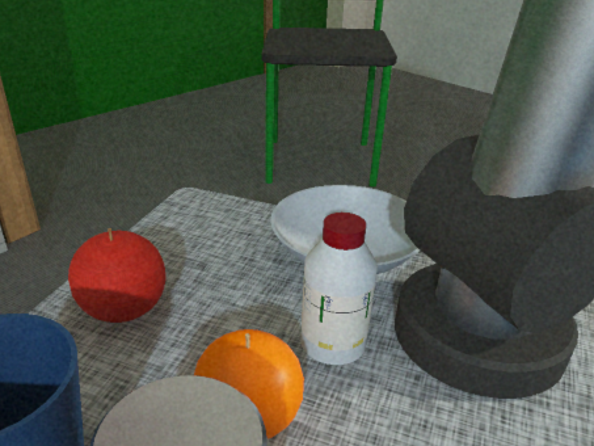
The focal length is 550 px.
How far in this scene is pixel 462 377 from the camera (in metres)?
0.392

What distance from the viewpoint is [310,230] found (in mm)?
573

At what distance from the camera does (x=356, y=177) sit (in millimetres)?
2086

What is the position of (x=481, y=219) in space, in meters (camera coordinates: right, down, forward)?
(0.118, -0.002, 0.358)

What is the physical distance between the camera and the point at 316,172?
6.940 ft

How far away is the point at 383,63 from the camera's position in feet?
5.885

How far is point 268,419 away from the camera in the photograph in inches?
12.71

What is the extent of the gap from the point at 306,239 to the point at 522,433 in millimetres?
268

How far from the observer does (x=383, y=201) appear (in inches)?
22.99

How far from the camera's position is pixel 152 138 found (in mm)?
2357

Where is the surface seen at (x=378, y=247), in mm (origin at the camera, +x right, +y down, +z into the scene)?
(81, 25, 557)

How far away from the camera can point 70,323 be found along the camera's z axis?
44.6 cm

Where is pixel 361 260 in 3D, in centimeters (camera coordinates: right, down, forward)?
(4.4, 2.6, 38.4)
